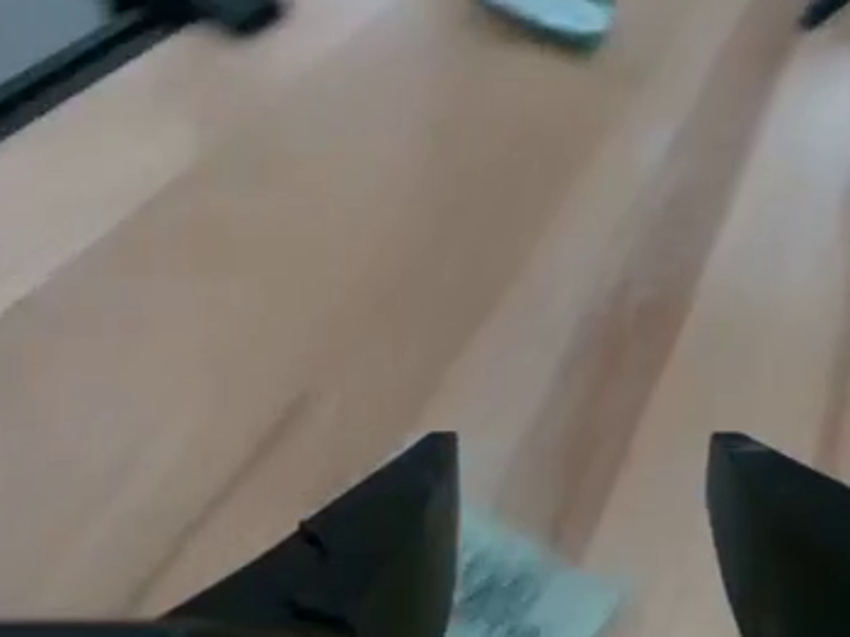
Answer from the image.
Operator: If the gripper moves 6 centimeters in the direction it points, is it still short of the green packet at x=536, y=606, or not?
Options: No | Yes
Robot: No
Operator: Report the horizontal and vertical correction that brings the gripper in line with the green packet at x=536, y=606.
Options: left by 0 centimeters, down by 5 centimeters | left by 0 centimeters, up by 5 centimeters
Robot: left by 0 centimeters, down by 5 centimeters
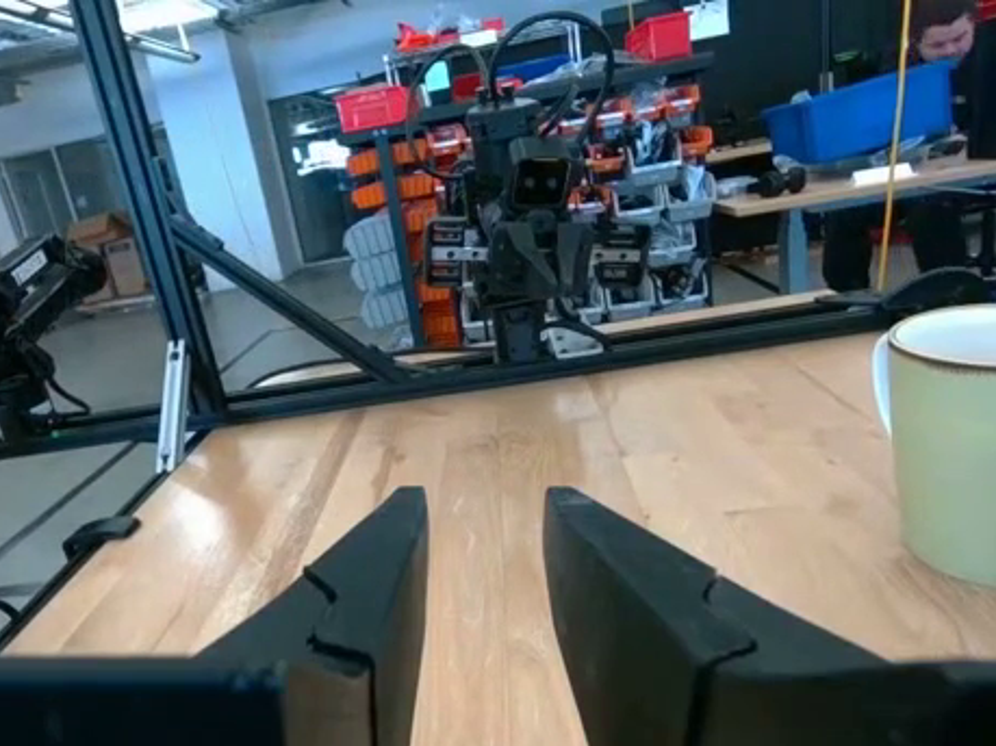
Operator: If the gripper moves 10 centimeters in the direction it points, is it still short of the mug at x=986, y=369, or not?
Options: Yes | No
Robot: Yes
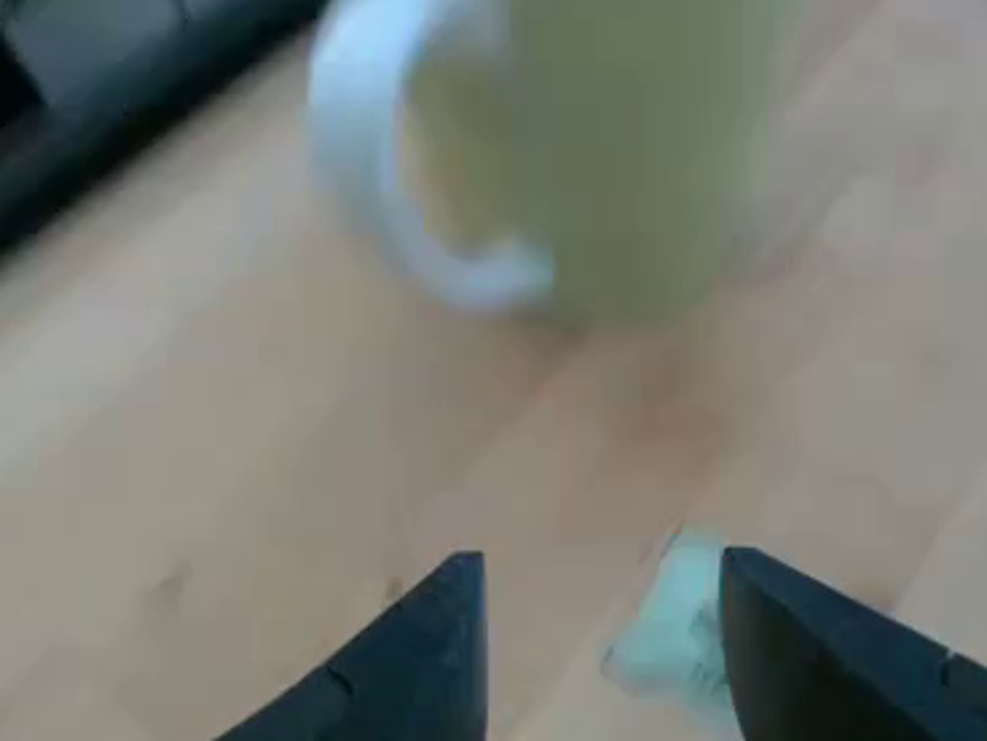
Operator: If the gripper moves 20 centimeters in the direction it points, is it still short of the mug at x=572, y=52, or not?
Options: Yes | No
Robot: No
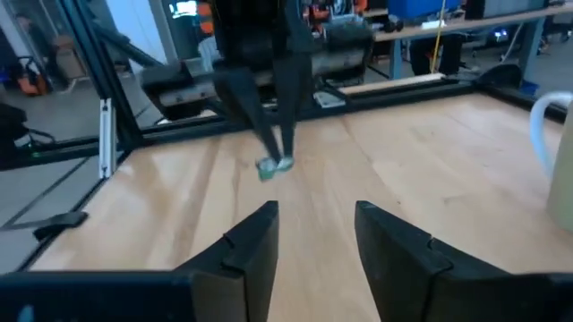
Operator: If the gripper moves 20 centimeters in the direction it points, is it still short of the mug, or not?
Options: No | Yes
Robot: No
